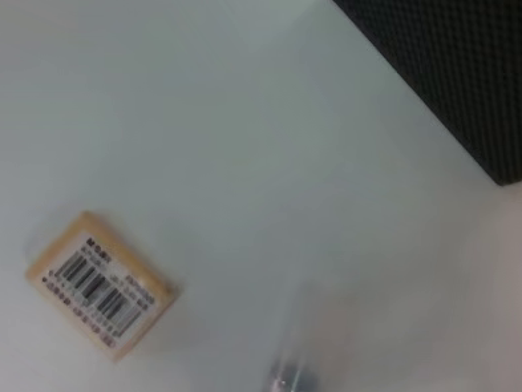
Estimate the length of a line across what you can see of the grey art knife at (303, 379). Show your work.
Physical size ≈ 1.5 cm
Edge pixels: (271, 367), (325, 388)
Apparent size = √((325 − 271)² + (388 − 367)²) = 58 px
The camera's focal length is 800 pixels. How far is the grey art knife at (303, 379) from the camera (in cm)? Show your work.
Depth = focal length × physical size / apparent size = 800 × 1.5 / 58 = 20.7 cm
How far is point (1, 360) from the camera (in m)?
0.203
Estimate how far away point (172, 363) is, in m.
0.203
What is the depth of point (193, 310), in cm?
20.5
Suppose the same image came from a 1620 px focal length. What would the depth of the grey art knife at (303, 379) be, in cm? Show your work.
Depth = focal length × physical size / apparent size = 1620 × 1.5 / 58 = 41.9 cm
